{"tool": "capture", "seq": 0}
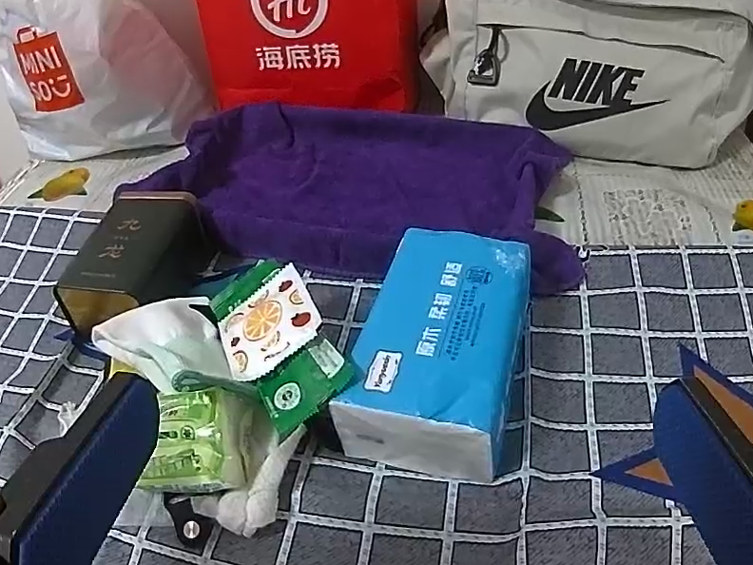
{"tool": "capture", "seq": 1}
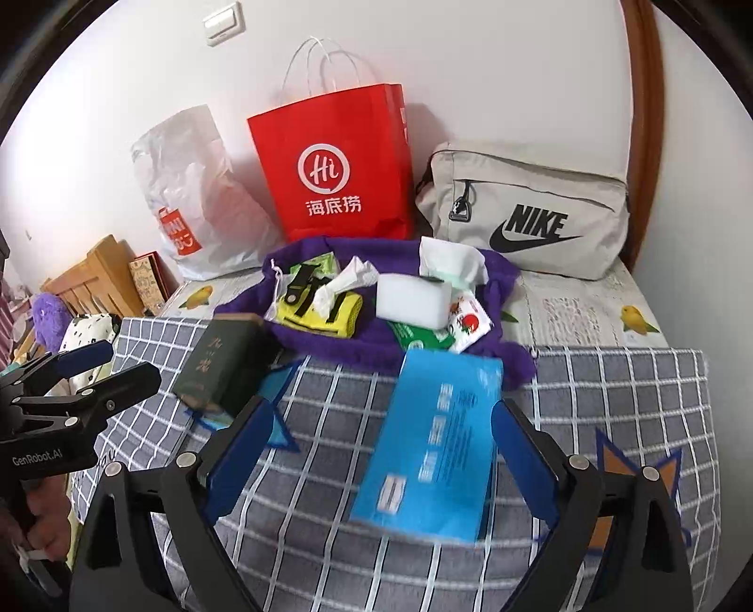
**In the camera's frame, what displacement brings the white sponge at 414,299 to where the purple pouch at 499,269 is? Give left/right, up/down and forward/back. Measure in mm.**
123 right; 47 up; 57 forward

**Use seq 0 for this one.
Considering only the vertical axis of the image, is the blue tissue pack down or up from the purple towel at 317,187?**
down

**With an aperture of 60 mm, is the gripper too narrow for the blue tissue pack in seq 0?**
yep

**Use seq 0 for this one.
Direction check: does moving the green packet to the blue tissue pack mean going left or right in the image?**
right

